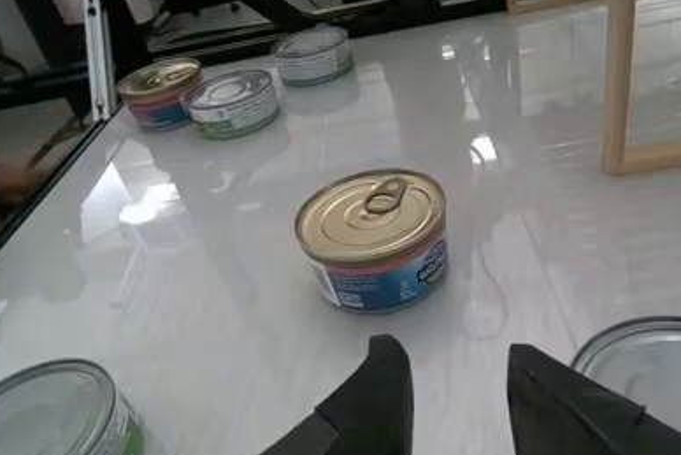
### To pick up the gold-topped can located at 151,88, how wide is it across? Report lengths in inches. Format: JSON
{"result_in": 3}

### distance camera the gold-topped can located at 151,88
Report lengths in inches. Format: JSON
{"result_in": 22}

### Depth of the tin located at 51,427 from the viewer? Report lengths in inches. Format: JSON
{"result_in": 10}

